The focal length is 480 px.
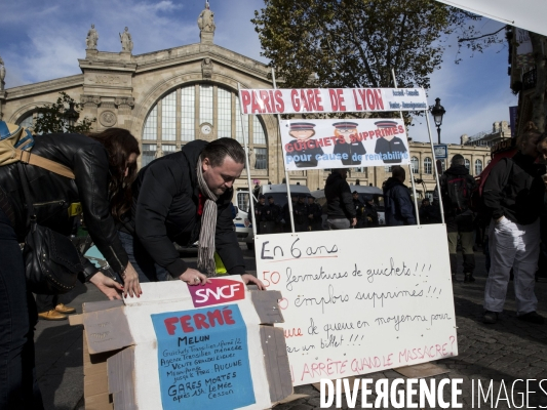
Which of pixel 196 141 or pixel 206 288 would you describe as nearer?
pixel 206 288

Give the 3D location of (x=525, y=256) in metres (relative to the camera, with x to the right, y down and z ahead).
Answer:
(2.66, 0.55, 5.04)

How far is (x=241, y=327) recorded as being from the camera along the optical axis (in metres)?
2.56

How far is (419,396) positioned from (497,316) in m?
2.39

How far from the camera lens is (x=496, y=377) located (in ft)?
11.7

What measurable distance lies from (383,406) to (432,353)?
3.20 feet

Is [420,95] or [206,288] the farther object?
[420,95]

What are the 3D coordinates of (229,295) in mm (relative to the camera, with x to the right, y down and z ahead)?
(-243, 500, 2652)

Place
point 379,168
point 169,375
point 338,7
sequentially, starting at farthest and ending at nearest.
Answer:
point 379,168, point 338,7, point 169,375

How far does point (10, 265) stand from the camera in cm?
235

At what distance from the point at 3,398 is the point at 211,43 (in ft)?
163

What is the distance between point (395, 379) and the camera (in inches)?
141

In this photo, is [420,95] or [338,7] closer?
[420,95]

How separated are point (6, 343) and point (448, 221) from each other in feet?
24.3

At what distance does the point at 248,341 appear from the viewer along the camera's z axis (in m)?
2.56

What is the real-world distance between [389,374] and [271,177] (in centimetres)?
4549

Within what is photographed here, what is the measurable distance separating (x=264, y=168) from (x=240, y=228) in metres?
31.6

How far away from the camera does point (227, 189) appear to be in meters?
3.04

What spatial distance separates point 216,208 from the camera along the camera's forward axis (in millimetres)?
3030

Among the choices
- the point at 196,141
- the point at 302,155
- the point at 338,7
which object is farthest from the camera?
the point at 338,7

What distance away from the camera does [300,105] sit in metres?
3.89

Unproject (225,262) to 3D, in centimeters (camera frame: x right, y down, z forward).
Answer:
(-32, 39, 324)

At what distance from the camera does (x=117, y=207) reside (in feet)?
10.2
